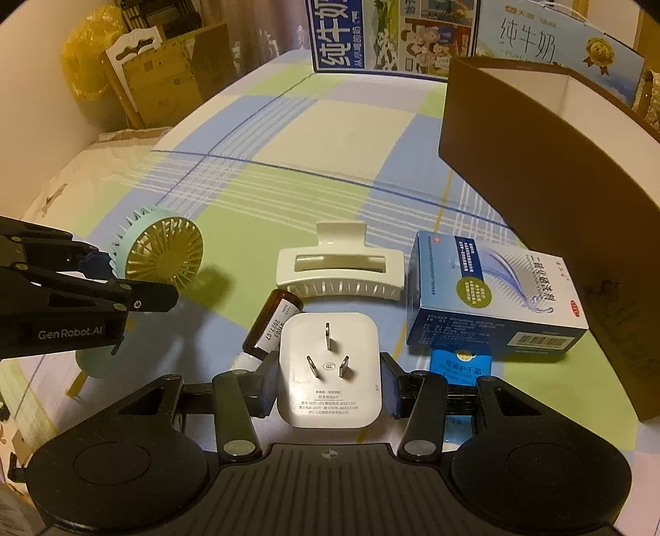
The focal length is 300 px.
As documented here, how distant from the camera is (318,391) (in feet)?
0.384

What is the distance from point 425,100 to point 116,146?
1.250 m

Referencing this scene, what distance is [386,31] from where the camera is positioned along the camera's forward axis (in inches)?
14.65

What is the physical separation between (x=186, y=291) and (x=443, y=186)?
254mm

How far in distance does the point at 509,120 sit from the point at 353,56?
1.206 ft

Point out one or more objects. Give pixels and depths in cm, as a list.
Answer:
- brown bottle (272,326): 18.2 cm
- big brown box (549,172): 17.7 cm
- blue box (491,294): 15.8 cm
- white hair clip (340,269): 20.1 cm

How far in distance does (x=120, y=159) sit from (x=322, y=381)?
1.239 m

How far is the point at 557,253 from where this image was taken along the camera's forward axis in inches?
7.85

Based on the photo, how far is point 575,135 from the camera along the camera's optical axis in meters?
0.138

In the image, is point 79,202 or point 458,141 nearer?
point 458,141

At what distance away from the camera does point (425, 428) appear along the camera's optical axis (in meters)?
0.065

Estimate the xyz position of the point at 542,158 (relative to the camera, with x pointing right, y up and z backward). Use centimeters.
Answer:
(15.9, 9.5, -17.7)

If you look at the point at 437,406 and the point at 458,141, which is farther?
the point at 458,141

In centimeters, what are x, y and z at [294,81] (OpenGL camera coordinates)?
(-5.9, 35.4, -45.1)

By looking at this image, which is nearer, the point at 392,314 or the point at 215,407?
the point at 215,407

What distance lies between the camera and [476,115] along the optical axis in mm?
221

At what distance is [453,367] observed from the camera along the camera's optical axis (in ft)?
0.574

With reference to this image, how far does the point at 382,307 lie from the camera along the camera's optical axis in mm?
213
